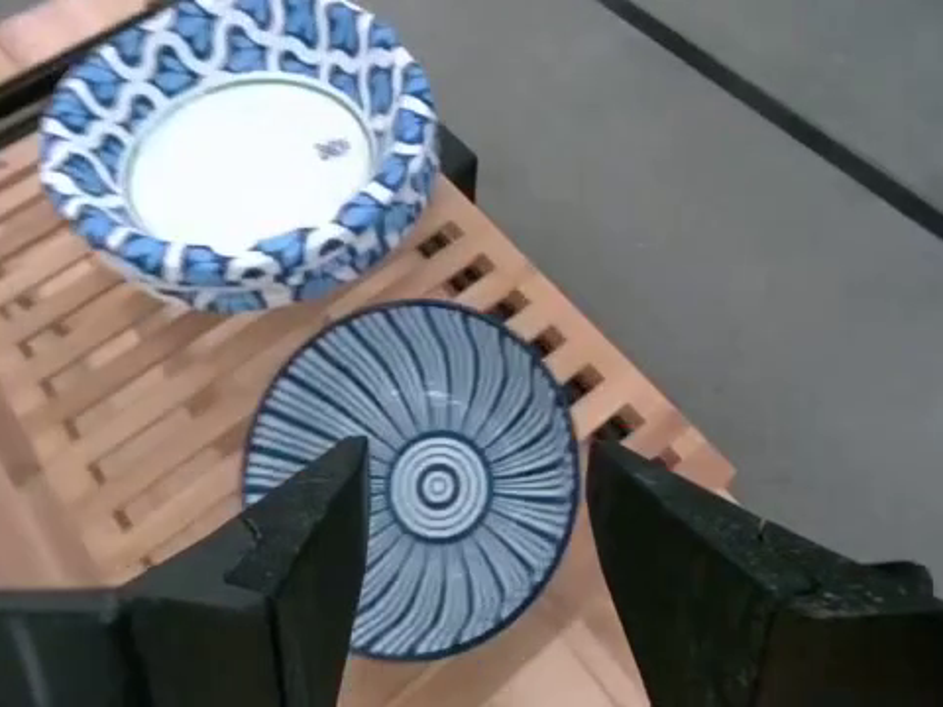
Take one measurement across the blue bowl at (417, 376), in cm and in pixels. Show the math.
True size ~ 12.1 cm
Edge pixels: (320, 333), (524, 607)
Size in pixels = sqrt((524 - 320)**2 + (607 - 333)**2) = 342 px
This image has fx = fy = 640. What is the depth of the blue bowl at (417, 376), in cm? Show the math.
Distance from the camera = focal length * true size / size in pixels = 640 * 12.1 / 342 = 22.6 cm
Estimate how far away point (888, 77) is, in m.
1.615
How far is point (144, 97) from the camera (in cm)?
33.6
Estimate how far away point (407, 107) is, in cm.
30.1
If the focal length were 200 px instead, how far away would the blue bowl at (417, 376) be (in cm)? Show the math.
Distance from the camera = focal length * true size / size in pixels = 200 * 12.1 / 342 = 7.1 cm
